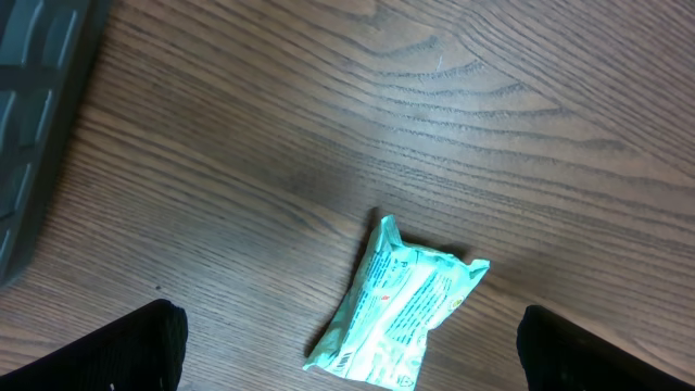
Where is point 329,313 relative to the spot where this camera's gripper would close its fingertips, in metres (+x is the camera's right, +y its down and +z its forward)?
(-0.013, 0.049, 0.153)

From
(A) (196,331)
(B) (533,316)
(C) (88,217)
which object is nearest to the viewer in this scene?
(B) (533,316)

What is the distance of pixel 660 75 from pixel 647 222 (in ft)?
0.328

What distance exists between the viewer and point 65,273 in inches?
8.93

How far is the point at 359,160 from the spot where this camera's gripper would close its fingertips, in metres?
0.138

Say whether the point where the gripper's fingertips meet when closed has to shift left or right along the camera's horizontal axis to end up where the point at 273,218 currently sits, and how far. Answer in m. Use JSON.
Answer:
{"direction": "left", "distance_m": 0.048}

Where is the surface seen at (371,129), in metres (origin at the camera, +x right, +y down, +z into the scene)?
(0.014, -0.041, 0.217)

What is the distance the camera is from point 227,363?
25.4 cm

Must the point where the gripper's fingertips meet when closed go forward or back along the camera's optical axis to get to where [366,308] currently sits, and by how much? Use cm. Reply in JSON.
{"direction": "forward", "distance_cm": 12.4}

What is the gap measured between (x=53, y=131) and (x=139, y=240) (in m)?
0.080

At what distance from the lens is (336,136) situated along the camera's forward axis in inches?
8.51

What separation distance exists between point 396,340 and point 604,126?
0.638 ft

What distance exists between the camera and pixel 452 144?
0.223 m

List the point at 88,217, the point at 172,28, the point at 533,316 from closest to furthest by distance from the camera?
1. the point at 533,316
2. the point at 172,28
3. the point at 88,217

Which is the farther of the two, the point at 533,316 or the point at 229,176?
the point at 229,176

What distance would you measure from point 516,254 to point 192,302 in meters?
0.226

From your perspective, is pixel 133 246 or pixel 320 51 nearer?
pixel 320 51

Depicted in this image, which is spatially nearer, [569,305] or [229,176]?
[229,176]

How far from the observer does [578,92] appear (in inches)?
8.66

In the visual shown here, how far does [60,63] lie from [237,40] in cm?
8.3

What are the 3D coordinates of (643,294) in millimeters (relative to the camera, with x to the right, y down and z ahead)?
(224, 75, 265)

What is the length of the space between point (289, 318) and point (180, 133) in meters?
0.142

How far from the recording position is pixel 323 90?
20.8 centimetres

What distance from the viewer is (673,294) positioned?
267 millimetres

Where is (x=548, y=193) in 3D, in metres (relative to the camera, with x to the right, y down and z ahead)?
(0.135, -0.002, 0.237)

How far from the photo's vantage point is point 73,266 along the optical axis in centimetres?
22.6

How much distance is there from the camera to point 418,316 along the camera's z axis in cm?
22.2
